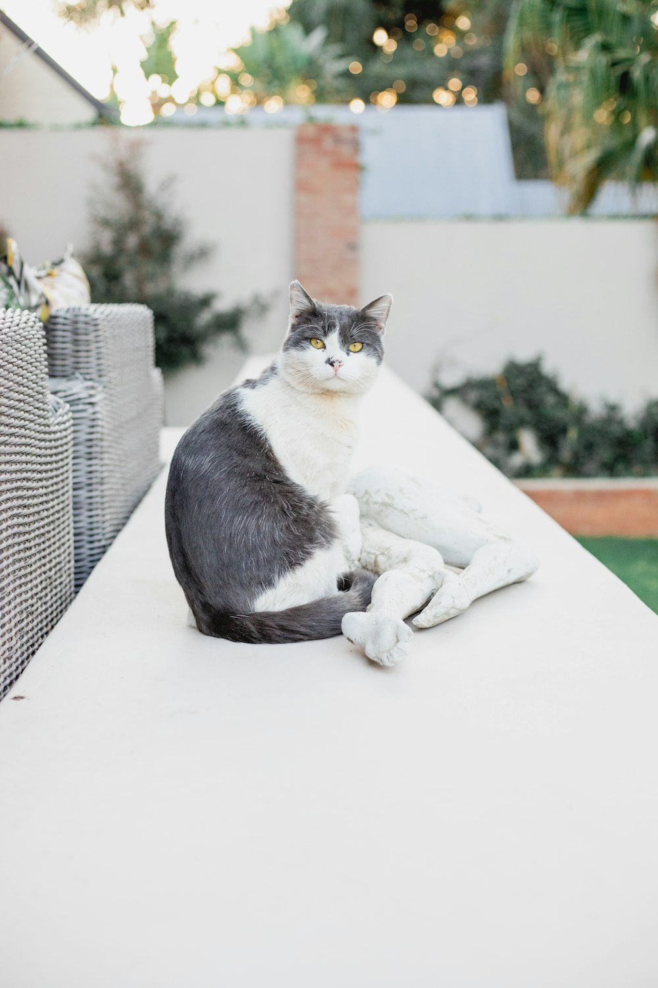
Tell me how wide the gray and white cat is. In feet, please. Format: JSON
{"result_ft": 0.6}
